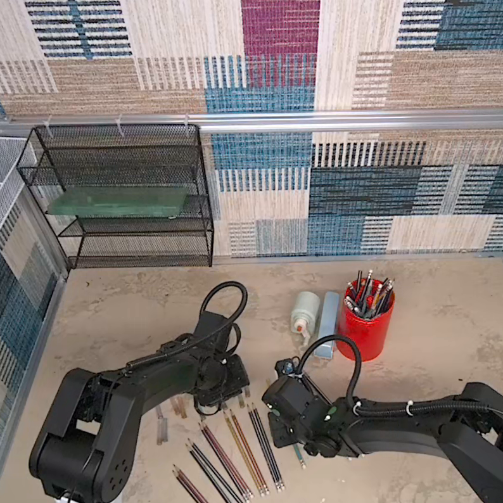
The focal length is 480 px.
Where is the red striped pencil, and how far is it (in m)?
(189, 483), 0.872 m
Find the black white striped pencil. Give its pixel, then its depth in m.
(196, 458), 0.903 m
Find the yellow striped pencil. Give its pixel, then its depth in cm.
(228, 419), 95.3 cm
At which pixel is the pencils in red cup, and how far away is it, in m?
(367, 297), 0.972 m
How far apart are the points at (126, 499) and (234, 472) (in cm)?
19.6
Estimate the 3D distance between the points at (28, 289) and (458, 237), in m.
1.061
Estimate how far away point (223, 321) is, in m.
0.830
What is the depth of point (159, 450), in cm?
92.3
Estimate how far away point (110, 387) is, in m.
0.550
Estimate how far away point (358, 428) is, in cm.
65.1
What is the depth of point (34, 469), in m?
0.510
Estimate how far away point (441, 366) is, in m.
1.035
